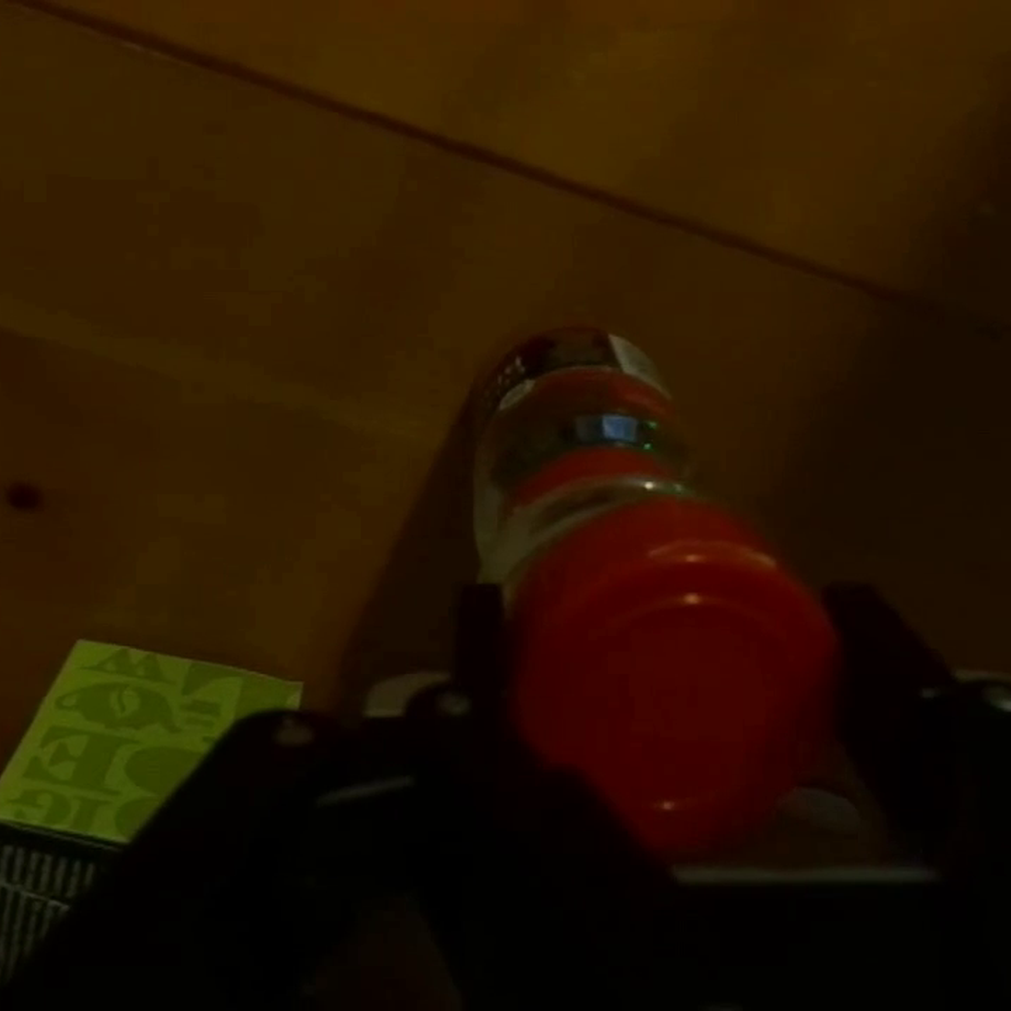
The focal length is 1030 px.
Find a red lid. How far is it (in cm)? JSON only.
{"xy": [676, 641], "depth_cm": 14.8}
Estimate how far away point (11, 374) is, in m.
0.28
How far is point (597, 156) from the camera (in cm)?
26.1
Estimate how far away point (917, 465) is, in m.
0.30
